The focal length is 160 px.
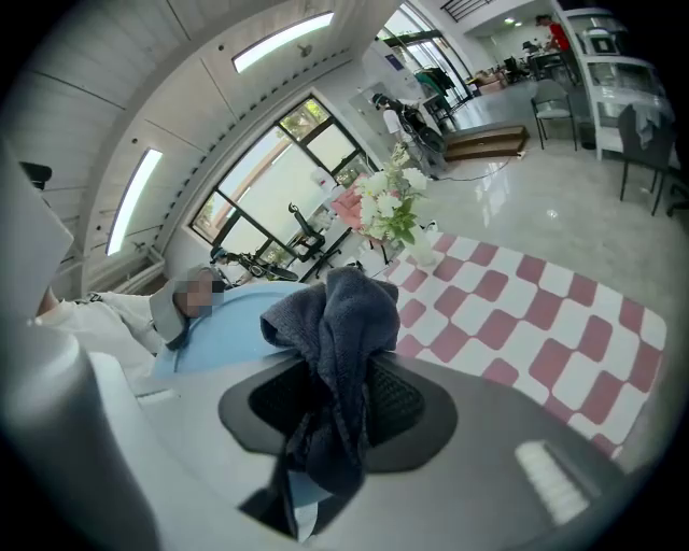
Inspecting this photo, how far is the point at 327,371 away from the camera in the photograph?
82 mm

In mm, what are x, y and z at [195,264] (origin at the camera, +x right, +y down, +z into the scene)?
(-2950, -124, 2677)

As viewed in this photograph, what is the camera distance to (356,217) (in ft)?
6.31

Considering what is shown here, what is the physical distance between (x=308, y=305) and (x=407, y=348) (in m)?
0.40

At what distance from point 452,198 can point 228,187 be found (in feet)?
12.36

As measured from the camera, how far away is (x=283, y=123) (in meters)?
2.39

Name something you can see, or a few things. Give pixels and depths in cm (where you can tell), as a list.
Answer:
- cloth [339, 335]: 8.7 cm
- plate [231, 327]

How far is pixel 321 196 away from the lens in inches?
124.05

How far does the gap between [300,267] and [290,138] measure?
8.366 ft

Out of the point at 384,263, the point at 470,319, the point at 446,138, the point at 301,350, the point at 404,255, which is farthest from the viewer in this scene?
the point at 446,138

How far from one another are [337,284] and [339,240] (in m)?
3.24

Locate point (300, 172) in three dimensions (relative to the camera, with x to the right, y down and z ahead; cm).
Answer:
(-76.9, -191.1, 286.9)

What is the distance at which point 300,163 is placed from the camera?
2.80 metres

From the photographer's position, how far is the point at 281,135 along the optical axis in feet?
8.15

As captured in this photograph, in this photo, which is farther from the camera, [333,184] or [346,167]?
[346,167]

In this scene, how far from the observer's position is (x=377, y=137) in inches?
93.28

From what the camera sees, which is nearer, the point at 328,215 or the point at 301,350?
the point at 301,350

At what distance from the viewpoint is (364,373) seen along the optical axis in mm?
89
